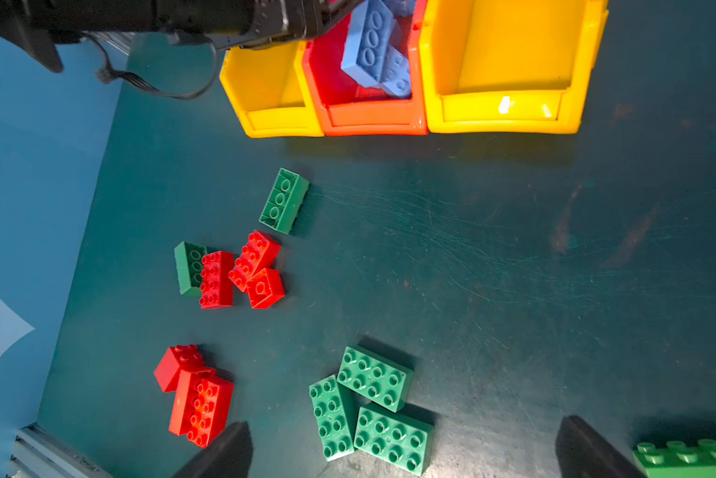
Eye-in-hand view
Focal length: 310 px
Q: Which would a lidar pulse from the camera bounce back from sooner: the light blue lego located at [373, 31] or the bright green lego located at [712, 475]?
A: The bright green lego
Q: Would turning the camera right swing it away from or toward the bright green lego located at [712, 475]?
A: Toward
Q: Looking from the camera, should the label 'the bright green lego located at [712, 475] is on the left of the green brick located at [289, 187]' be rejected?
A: Yes
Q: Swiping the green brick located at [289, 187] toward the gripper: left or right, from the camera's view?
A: Right
